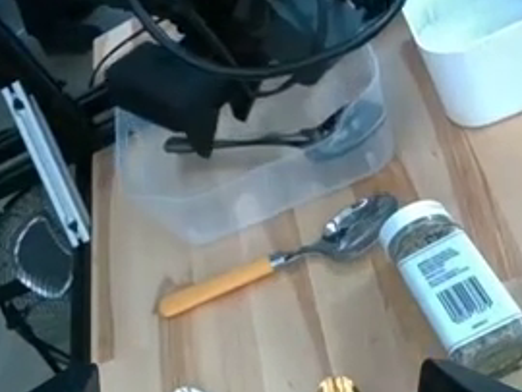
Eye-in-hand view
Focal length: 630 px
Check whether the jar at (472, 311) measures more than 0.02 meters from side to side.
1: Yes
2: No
1
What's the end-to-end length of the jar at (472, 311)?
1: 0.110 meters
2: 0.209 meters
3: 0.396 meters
1
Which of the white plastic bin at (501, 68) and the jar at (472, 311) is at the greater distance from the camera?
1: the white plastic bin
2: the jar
1
